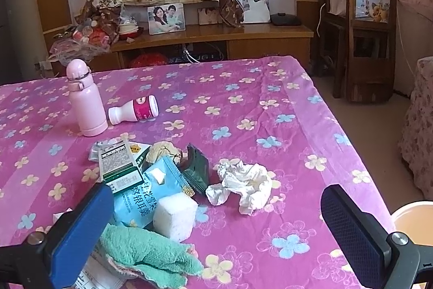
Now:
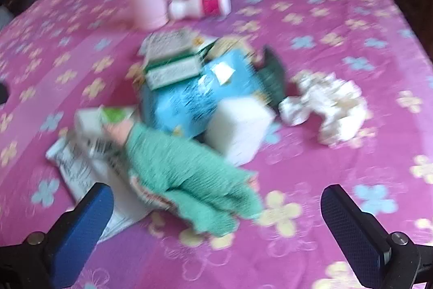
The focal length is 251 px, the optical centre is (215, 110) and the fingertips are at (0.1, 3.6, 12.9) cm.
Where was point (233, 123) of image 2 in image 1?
[170, 214]
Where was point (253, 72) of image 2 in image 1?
[180, 172]
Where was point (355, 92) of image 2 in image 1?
[263, 171]
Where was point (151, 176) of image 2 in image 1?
[121, 256]
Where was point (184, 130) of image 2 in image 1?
[137, 222]
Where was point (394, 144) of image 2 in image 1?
[302, 201]
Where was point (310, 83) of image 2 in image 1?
[225, 171]
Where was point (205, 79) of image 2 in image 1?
[146, 183]
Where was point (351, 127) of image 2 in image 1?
[261, 199]
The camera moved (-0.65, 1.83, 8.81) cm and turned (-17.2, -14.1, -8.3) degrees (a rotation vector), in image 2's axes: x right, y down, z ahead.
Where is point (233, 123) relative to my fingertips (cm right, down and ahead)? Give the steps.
Match in image 1: (170, 214)
Lens distortion: small
With the camera's turn undone = (170, 214) rotated by (17.2, 14.1, 8.3) degrees = (225, 130)
Parallax in x = 225 − 233 = -8 px, too small to triangulate
Depth by eye ≈ 18.9 cm
Right of the camera = (x − centre x) × depth ÷ focal length = (233 − 215) × 18.9 ÷ 251 = 1.4 cm
Down from the camera = (y − centre y) × depth ÷ focal length = (123 − 110) × 18.9 ÷ 251 = 1.0 cm
From the fingertips = (right, down, depth) − fingertips = (1.4, 1.0, 18.9) − (0.1, 3.6, 12.9) = (1.3, -2.6, 6.0) cm
Between the fingers? no
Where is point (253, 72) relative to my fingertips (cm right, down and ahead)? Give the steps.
Match in image 1: (180, 172)
Lens distortion: too large to triangulate
Depth by eye ≈ 27.7 cm
Right of the camera ≈ 4.3 cm
Down from the camera ≈ -4.3 cm
From the fingertips = (right, down, depth) − fingertips = (4.3, -4.3, 27.7) − (0.1, 3.6, 12.9) = (4.2, -7.9, 14.8) cm
Between the fingers? no
